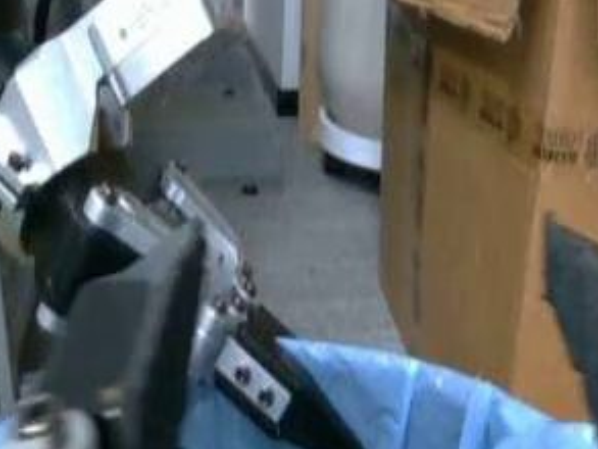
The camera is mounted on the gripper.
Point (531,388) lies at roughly 64.7 cm from the camera.
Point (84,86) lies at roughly 21.7 cm from the camera.
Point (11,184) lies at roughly 21.2 cm from the camera.
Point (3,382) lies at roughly 62.8 cm from the camera.
